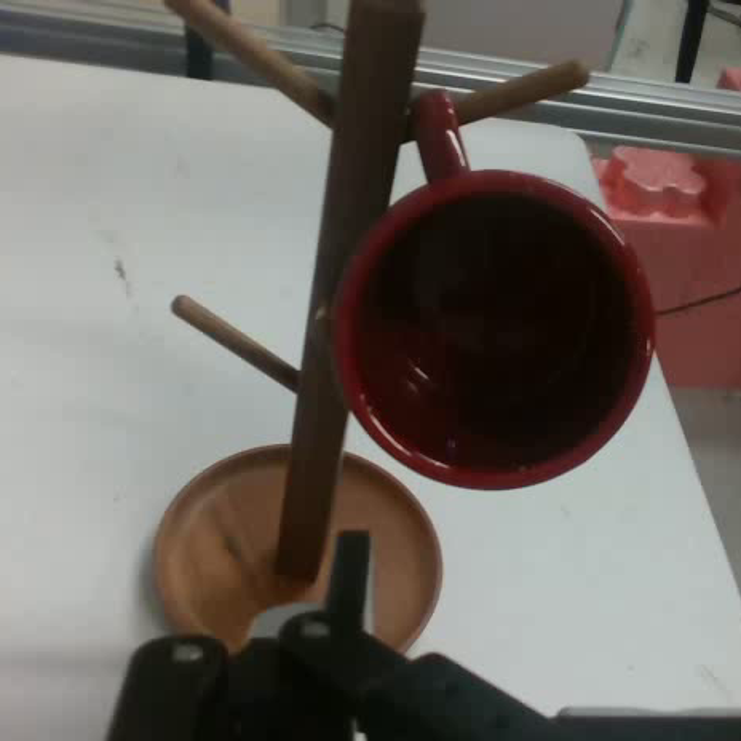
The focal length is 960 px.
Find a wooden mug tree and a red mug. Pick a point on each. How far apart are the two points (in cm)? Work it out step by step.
Wooden mug tree: at (368, 115), depth: about 30.4 cm
Red mug: at (492, 323), depth: about 37.5 cm
Gap across the image: about 7.5 cm
Depth gap = 37.5 - 30.4 = 7.1 cm
Distance = sqrt(gap across the image^2 + depth gap^2) = sqrt(7.5^2 + 7.1^2) = 10.3 cm
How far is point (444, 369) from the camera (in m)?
0.381
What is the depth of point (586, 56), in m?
1.262
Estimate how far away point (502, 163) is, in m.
0.844
